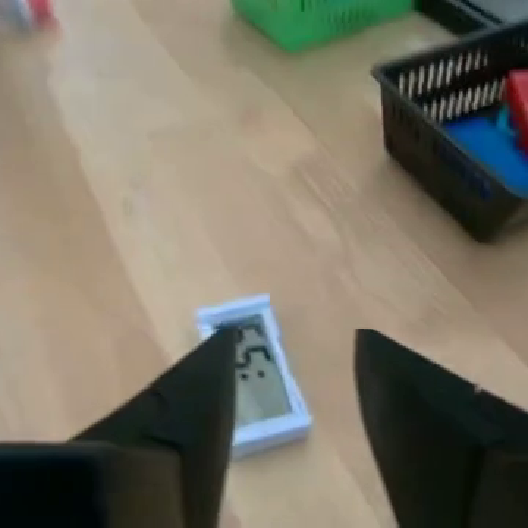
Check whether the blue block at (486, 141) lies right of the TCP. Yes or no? yes
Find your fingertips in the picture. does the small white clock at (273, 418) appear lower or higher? In the picture, the small white clock at (273, 418) appears lower than the fingertips.
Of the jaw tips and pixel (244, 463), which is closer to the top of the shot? The jaw tips are closer to the top edge than pixel (244, 463).
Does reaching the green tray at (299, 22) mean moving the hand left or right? Pretty sure it's right.
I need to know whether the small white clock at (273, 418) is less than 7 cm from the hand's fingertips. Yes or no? no
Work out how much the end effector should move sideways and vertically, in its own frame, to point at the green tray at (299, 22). Move 2.7 cm right and 10.1 cm up.
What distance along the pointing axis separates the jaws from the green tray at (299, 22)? About 29.5 cm.
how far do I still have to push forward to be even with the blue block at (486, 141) Roughly 18.5 cm.
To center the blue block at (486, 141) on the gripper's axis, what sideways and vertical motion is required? It's 12.6 cm right and 2.7 cm up in the gripper's frame.
